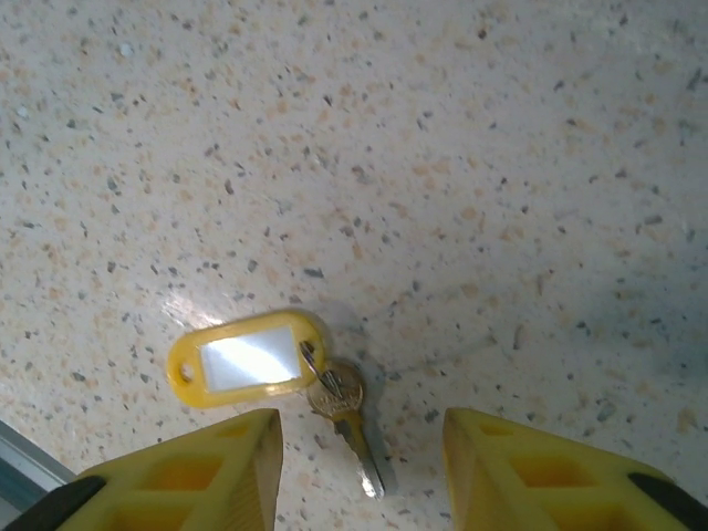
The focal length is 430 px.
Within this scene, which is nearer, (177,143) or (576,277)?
(576,277)

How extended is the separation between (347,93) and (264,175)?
0.101 ft

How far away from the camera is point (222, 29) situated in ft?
0.386

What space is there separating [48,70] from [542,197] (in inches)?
5.83

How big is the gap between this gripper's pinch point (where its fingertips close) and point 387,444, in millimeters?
25

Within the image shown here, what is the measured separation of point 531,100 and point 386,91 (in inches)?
1.37

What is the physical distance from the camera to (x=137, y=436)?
0.432ft

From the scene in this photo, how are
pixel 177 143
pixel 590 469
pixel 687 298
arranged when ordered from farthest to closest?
pixel 177 143 → pixel 687 298 → pixel 590 469

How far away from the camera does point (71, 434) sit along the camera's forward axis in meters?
0.138

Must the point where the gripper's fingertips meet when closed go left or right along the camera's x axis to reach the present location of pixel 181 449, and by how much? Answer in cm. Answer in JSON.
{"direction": "left", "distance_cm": 3.0}

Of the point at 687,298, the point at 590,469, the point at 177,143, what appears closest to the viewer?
the point at 590,469

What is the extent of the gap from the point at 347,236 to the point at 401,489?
0.068m

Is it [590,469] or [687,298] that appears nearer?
[590,469]

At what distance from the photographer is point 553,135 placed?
101 millimetres

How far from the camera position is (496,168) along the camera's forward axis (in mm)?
104

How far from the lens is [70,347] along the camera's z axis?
0.445ft

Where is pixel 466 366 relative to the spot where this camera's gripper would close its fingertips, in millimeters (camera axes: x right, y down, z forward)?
(26, -10, 16)

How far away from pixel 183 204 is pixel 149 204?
0.44 inches

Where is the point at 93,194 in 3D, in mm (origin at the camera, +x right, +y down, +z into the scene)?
(-80, -23, 130)

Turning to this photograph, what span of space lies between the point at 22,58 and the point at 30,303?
0.077 metres

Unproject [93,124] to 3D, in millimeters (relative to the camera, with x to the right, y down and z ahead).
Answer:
(-79, -44, 129)

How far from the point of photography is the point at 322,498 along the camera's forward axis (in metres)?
0.119

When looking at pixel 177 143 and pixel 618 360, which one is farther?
pixel 177 143

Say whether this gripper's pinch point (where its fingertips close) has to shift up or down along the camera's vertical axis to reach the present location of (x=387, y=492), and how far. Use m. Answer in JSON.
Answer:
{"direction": "down", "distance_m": 0.025}

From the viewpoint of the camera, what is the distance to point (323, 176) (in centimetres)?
11.4

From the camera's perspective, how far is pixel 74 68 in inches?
5.08

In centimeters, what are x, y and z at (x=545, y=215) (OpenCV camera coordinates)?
(4.5, -1.3, 10.2)
